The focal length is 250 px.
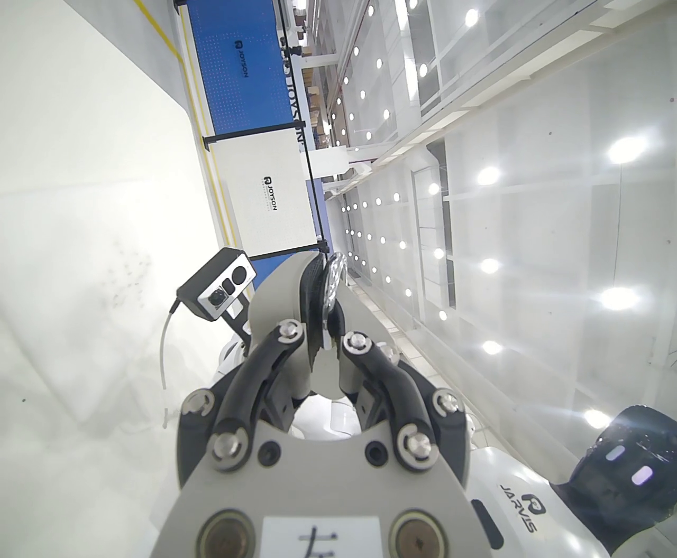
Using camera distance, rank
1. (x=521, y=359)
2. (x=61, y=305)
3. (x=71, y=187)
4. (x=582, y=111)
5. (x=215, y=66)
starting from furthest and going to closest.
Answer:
(x=521, y=359), (x=582, y=111), (x=215, y=66), (x=71, y=187), (x=61, y=305)

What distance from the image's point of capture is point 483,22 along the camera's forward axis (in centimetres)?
502.5

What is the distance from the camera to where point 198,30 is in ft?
7.796

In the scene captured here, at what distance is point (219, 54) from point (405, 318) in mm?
8830

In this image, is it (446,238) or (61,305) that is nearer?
(61,305)

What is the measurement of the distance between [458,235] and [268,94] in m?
6.395

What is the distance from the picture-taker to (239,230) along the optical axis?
307.4 cm

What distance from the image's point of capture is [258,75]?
2571 millimetres

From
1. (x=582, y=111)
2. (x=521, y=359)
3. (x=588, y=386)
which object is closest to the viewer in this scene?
(x=582, y=111)

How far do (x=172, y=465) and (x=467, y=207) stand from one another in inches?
310.86

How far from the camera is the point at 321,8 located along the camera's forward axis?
23.494ft

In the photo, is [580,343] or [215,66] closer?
[215,66]

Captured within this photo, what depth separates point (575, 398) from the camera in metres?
5.043

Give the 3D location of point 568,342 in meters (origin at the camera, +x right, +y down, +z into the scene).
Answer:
(5.010, 1.300, 4.972)

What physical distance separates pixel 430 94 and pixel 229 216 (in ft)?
23.104

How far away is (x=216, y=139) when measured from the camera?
2719 millimetres

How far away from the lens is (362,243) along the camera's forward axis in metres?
9.855

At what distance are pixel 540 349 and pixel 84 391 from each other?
7550 millimetres

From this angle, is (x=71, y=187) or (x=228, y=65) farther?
(x=228, y=65)

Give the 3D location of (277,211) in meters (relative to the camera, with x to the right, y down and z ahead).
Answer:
(-0.598, -0.816, 3.020)

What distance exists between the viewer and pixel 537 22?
4.112 m

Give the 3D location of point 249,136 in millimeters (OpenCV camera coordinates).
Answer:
(-872, -1593, 2753)

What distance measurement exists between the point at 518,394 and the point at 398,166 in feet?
24.399
